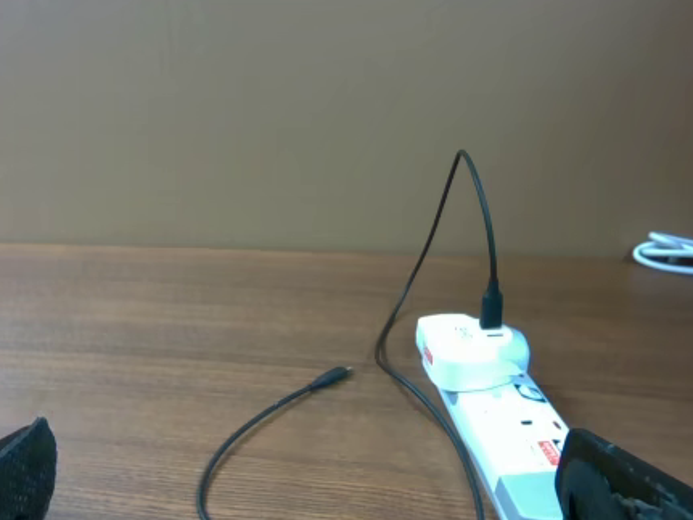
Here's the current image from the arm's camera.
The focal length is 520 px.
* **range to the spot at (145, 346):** 0.450 metres
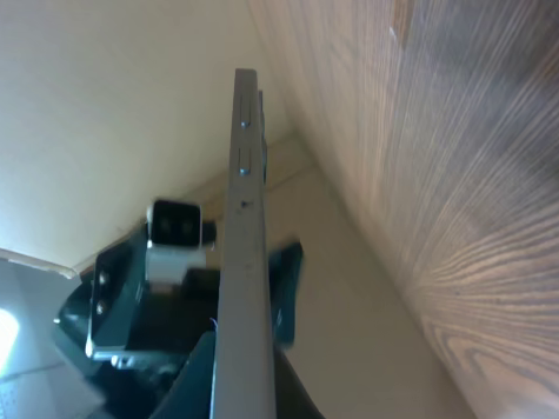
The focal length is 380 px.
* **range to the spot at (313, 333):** 0.917 metres
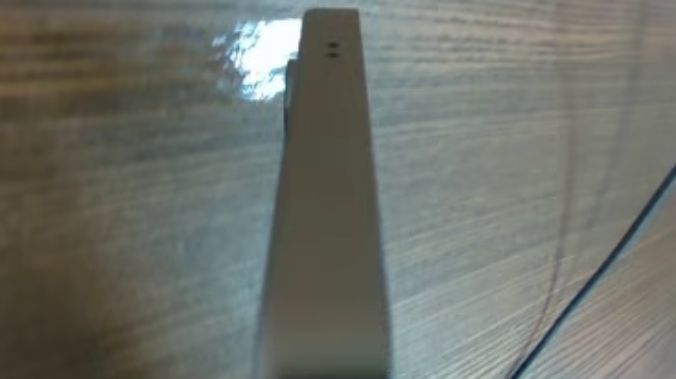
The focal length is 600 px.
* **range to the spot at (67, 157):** 0.112 metres
